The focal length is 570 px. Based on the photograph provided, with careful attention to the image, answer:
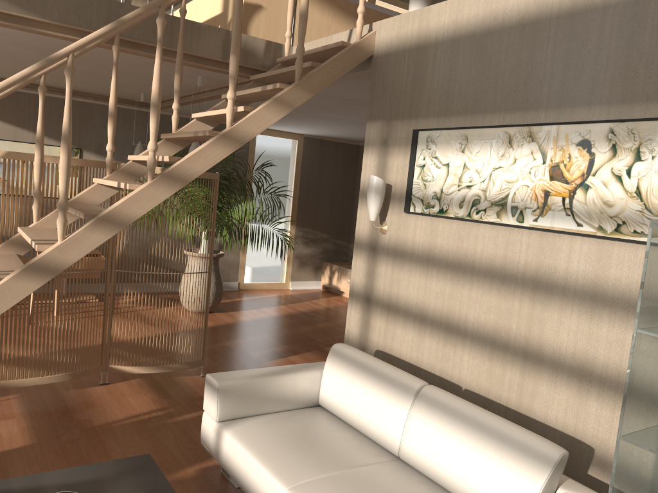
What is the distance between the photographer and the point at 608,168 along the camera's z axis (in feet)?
7.72

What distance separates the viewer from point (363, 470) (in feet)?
8.15

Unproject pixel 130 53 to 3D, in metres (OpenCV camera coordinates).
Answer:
(-1.38, -1.34, 3.95)

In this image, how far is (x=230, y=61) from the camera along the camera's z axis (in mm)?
3185

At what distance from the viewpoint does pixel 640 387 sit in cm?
169

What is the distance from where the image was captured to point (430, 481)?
2452 millimetres

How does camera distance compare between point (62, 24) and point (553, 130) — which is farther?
point (62, 24)

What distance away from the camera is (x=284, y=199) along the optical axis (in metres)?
8.68

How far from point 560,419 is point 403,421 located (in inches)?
27.2

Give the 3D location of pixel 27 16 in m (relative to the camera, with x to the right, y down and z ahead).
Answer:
(-1.85, -1.42, 3.51)

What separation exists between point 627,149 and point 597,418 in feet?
3.66

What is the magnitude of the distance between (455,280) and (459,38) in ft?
4.30

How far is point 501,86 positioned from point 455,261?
92 cm

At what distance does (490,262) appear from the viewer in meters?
2.86

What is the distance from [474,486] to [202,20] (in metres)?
5.52

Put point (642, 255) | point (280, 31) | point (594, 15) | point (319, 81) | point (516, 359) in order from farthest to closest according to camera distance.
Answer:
point (280, 31) → point (319, 81) → point (516, 359) → point (594, 15) → point (642, 255)

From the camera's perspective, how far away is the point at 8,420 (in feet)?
11.5

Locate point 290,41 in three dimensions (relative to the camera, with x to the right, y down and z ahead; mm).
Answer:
(-304, -1633, 4533)

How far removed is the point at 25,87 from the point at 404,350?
219 inches

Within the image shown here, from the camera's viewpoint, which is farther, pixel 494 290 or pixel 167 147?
pixel 167 147

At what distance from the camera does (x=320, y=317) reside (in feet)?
23.5

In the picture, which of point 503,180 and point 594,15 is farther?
point 503,180

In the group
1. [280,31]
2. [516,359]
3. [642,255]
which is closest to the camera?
[642,255]
